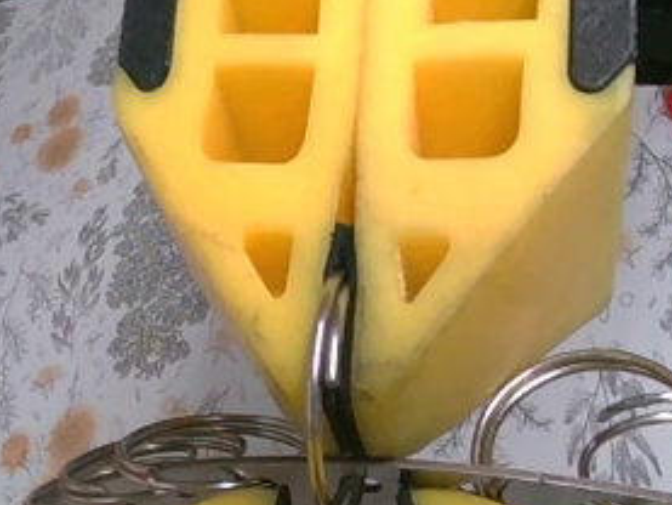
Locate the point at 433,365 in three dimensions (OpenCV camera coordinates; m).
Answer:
(0.009, 0.010, 0.085)

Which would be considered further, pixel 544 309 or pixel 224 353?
pixel 224 353

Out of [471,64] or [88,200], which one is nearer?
[471,64]

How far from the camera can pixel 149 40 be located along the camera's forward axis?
9.4 cm

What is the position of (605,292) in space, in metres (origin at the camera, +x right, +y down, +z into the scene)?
(0.029, 0.004, 0.102)

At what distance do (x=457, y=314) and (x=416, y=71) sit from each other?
0.075 ft

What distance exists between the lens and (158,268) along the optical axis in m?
0.561

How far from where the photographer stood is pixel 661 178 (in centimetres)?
44.7

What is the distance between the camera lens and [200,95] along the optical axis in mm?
91

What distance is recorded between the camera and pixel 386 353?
0.269 ft

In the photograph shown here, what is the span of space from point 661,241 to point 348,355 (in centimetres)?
37.6

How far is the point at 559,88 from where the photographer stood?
0.275 ft

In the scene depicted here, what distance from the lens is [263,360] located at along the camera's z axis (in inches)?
3.43

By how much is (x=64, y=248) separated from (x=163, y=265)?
0.090 metres

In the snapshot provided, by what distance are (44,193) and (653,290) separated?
42.1 centimetres

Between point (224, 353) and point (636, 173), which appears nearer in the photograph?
point (636, 173)

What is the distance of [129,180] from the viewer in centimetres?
62.1
